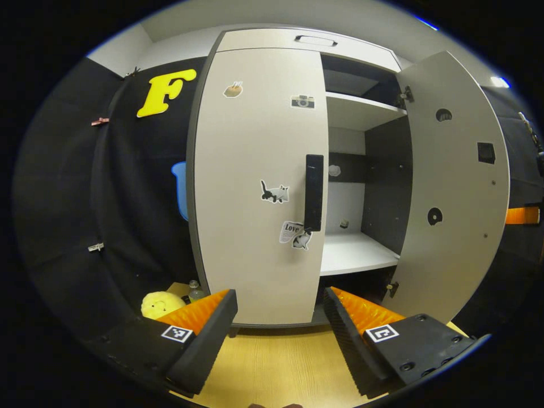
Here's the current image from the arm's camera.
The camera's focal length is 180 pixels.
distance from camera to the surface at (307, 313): 39.1 centimeters
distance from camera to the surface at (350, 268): 40.4 centimeters
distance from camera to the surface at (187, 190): 33.2 centimeters
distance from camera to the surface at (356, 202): 64.0 centimeters
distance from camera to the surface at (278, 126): 31.0 centimeters
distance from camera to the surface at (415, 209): 34.7 centimeters
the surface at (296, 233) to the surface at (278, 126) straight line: 23.7 centimeters
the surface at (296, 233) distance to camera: 34.5 centimeters
